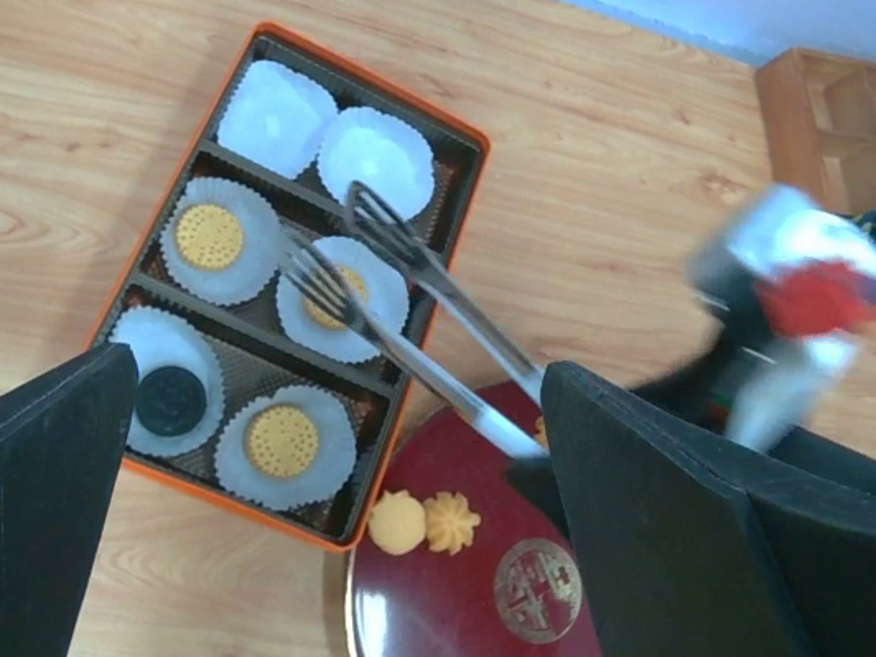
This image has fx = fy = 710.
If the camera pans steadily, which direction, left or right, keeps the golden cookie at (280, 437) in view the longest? Left.
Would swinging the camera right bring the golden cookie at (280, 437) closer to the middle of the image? No.
